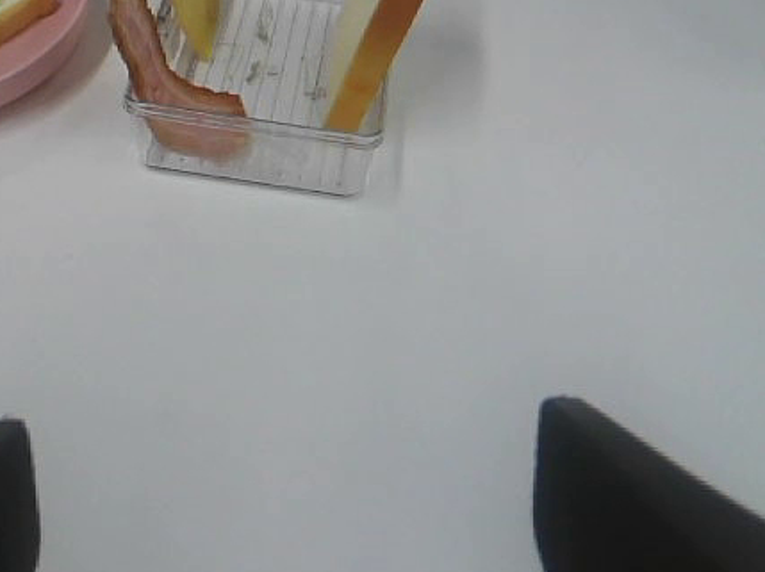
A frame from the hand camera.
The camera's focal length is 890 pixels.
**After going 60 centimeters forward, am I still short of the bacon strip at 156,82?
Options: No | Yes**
No

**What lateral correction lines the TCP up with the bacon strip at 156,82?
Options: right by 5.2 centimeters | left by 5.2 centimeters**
left by 5.2 centimeters

